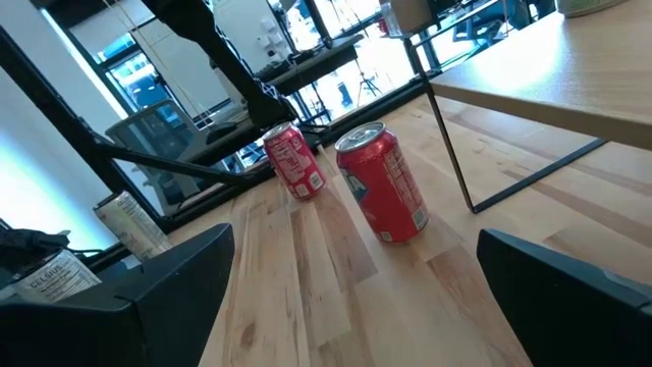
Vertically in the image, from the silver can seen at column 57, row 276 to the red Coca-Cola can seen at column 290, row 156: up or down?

up

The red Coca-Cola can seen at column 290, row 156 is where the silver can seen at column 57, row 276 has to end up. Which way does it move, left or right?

right

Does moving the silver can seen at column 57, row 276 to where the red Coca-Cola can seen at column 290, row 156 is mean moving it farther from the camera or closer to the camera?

farther

